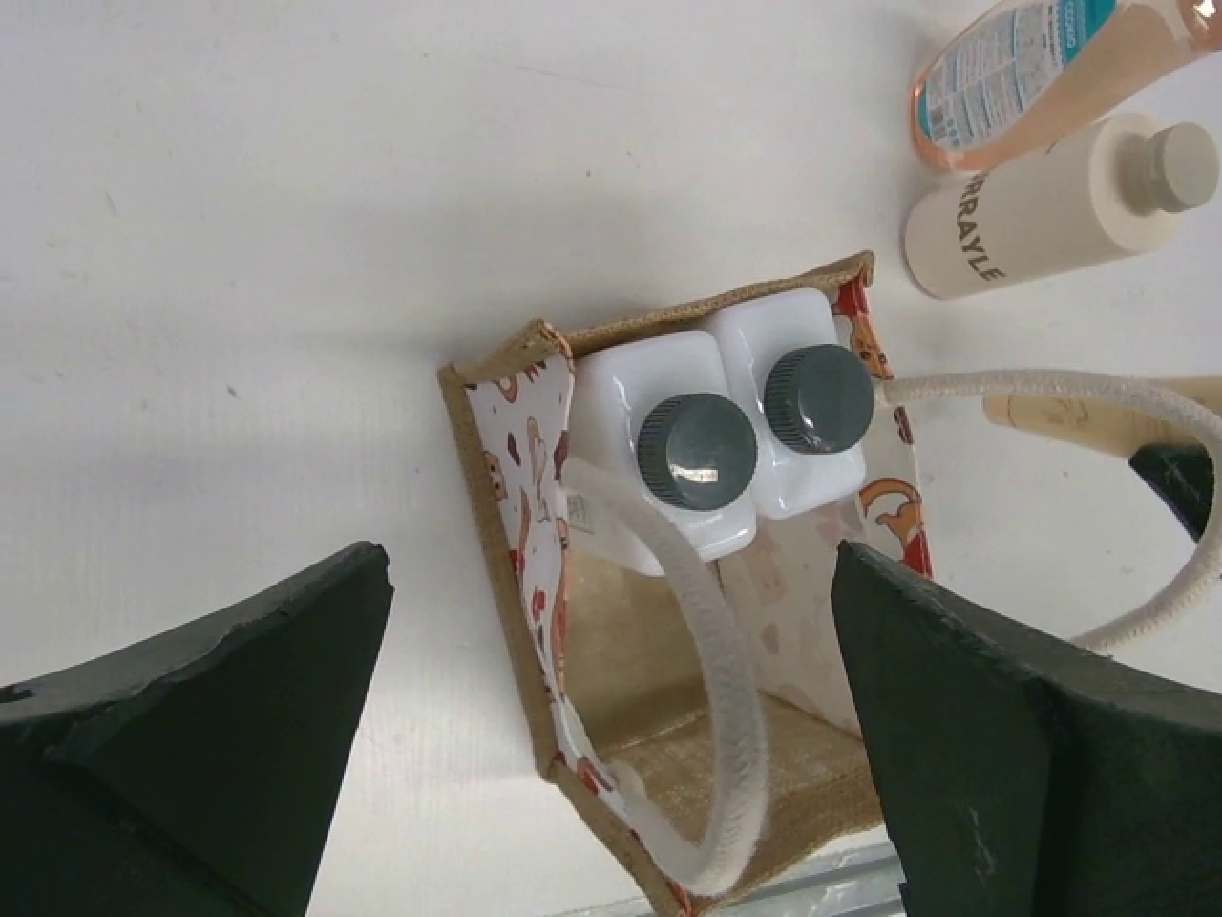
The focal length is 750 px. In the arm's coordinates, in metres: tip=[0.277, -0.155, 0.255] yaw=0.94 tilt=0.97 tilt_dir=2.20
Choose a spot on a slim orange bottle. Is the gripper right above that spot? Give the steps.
Slim orange bottle: at (1037, 67)
Where the gripper would land: (421, 512)
Gap right in the image ≈ 0.300 m
Gap up in the image ≈ 0.235 m
Image right, in the arm's axes = (cos(yaw), sin(yaw)) = (cos(0.94), sin(0.94)) = (0.590, 0.808)
Image up, in the arm's axes = (-sin(yaw), cos(yaw)) = (-0.808, 0.590)
Move = gap right * image right + gap up * image up = 0.300 * (0.590, 0.808) + 0.235 * (-0.808, 0.590) = (-0.013, 0.381) m
New position = tip + move = (0.277, -0.155) + (-0.013, 0.381) = (0.264, 0.226) m
Length of the move = sqrt((-0.013)^2 + 0.381^2) = 0.381 m
Lined up (within 0.02 m)? 0.381 >= 0.02, so no
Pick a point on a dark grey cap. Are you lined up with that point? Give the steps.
Dark grey cap: at (697, 449)
Where the gripper would land: (421, 512)
Gap right in the image ≈ 0.050 m
Gap up in the image ≈ 0.024 m
Image right, in the arm's axes = (cos(yaw), sin(yaw)) = (cos(0.94), sin(0.94)) = (0.590, 0.808)
Image up, in the arm's axes = (-sin(yaw), cos(yaw)) = (-0.808, 0.590)
Move = gap right * image right + gap up * image up = 0.050 * (0.590, 0.808) + 0.024 * (-0.808, 0.590) = (0.010, 0.055) m
New position = tip + move = (0.277, -0.155) + (0.010, 0.055) = (0.287, -0.100) m
Length of the move = sqrt(0.010^2 + 0.055^2) = 0.056 m
Lined up (within 0.02 m)? 0.056 >= 0.02, so no
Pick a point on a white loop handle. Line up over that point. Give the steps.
White loop handle: at (707, 868)
Where the gripper would land: (421, 512)
Gap right in the image ≈ 0.024 m
Gap up in the image ≈ -0.068 m
Image right, in the arm's axes = (cos(yaw), sin(yaw)) = (cos(0.94), sin(0.94)) = (0.590, 0.808)
Image up, in the arm's axes = (-sin(yaw), cos(yaw)) = (-0.808, 0.590)
Move = gap right * image right + gap up * image up = 0.024 * (0.590, 0.808) + (-0.068) * (-0.808, 0.590) = (0.069, -0.021) m
New position = tip + move = (0.277, -0.155) + (0.069, -0.021) = (0.346, -0.176) m
Length of the move = sqrt(0.069^2 + (-0.021)^2) = 0.072 m
Already lined up (within 0.02 m)? 0.072 >= 0.02, so no
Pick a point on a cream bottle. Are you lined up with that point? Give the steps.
Cream bottle: at (1096, 199)
Where the gripper would land: (421, 512)
Gap right in the image ≈ 0.295 m
Gap up in the image ≈ 0.152 m
Image right, in the arm's axes = (cos(yaw), sin(yaw)) = (cos(0.94), sin(0.94)) = (0.590, 0.808)
Image up, in the arm's axes = (-sin(yaw), cos(yaw)) = (-0.808, 0.590)
Move = gap right * image right + gap up * image up = 0.295 * (0.590, 0.808) + 0.152 * (-0.808, 0.590) = (0.051, 0.328) m
New position = tip + move = (0.277, -0.155) + (0.051, 0.328) = (0.328, 0.173) m
Length of the move = sqrt(0.051^2 + 0.328^2) = 0.332 m
Lined up (within 0.02 m)? 0.332 >= 0.02, so no
